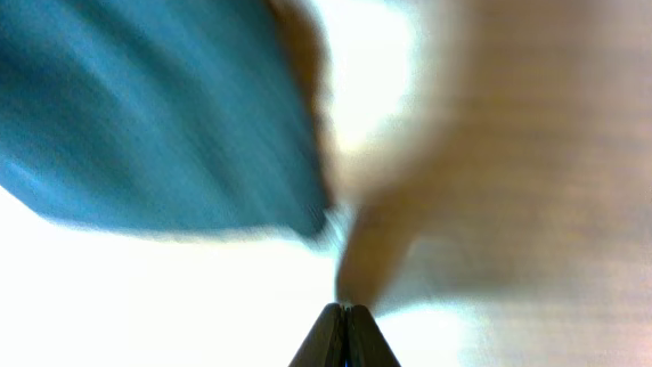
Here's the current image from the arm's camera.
Specify the displacement of the fingertips to the black garment located at (148, 135), resolved along the gripper's left-right, up-down and forward-back axes. [mm] Use a full sentence.
In the tool frame, the black garment located at (148, 135) is offset from the fingertips by 46 millimeters to the left, 46 millimeters up and 13 millimeters forward.
